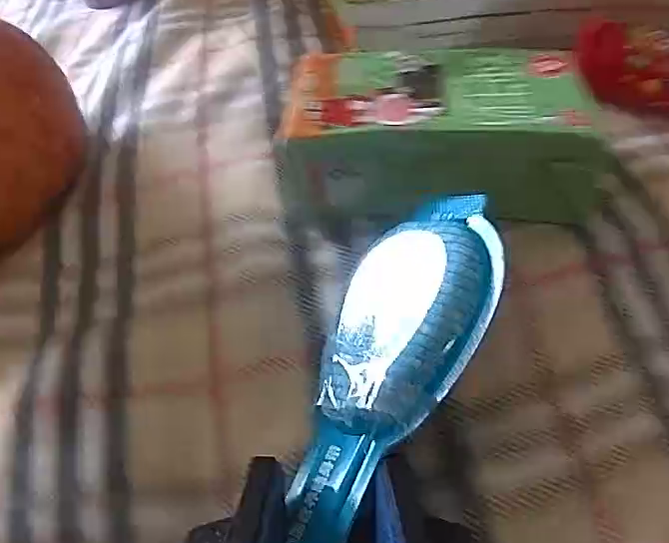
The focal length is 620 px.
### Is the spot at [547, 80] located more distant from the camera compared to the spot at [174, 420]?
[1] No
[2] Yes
2

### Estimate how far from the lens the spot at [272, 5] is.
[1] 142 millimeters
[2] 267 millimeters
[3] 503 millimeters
2

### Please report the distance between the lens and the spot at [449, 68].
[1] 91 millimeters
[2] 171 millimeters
2

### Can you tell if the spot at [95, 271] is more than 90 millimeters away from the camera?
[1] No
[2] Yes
2

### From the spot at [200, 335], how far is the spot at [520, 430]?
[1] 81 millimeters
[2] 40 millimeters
1

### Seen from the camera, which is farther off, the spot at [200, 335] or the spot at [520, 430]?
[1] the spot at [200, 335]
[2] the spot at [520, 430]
1

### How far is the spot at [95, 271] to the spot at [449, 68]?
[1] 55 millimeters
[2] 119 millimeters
2

